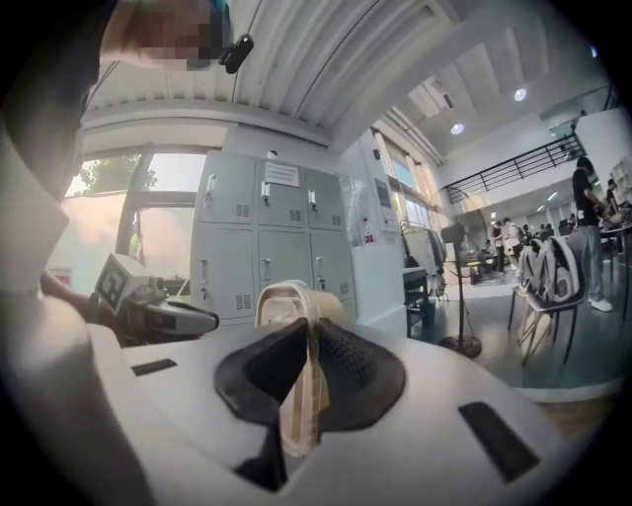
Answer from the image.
**Question:** i need the depth for the surface at (296, 128)
**Answer:** 4.7 ft

**Question:** i need the depth for the surface at (273, 216)
**Answer:** 2.6 ft

**Question:** i need the depth for the surface at (362, 244)
**Answer:** 3.6 ft

**Question:** i need the depth for the surface at (448, 294)
**Answer:** 7.4 ft

**Question:** i need the depth for the surface at (251, 275)
**Answer:** 2.2 ft

